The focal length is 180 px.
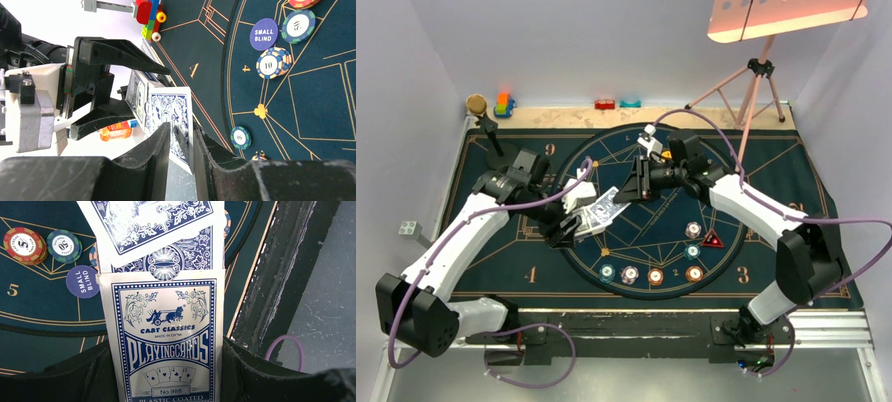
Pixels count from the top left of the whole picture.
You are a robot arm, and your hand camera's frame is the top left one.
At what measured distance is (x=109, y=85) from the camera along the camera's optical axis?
0.266 m

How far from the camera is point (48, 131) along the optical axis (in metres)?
0.147

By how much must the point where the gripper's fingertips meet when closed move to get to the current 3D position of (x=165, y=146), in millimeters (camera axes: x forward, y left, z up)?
(-42, 7, 1)

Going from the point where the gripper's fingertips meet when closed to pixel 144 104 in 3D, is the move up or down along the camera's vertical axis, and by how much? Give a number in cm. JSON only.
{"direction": "up", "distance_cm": 2.5}

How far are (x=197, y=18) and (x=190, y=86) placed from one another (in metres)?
0.161

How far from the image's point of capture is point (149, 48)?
66.9 cm

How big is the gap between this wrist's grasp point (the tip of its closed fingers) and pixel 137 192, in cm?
9.6

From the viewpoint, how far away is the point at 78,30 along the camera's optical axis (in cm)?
57.7

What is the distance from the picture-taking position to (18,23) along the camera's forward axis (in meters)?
0.195

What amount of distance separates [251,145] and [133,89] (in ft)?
0.734

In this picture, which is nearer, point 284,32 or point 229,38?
point 284,32

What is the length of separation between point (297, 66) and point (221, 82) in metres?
0.146

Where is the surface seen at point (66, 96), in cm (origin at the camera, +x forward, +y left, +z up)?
(19.2, 12.2, 0.7)

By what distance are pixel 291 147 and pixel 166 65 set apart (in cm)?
41.8

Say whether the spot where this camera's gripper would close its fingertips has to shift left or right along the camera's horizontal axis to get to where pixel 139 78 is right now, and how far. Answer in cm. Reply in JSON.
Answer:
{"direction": "left", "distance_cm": 4.9}

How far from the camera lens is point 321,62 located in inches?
8.65

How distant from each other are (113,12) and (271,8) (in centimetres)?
49.8

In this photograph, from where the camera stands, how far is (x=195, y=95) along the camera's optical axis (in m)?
0.455

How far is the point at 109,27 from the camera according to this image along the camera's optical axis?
24.14 inches

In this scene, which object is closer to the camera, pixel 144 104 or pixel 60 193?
pixel 60 193

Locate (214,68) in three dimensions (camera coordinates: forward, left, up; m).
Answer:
(0.387, -0.071, 0.073)

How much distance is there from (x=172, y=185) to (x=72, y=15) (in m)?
0.620

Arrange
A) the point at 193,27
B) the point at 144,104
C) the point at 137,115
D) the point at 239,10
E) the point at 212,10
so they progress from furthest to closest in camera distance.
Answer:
the point at 193,27 → the point at 212,10 → the point at 239,10 → the point at 137,115 → the point at 144,104

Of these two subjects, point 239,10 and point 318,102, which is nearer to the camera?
point 318,102

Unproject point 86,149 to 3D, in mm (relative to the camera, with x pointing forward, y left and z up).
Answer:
(923, 485, -239)

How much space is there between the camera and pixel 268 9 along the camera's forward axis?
269 millimetres

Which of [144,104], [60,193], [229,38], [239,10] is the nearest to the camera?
[60,193]
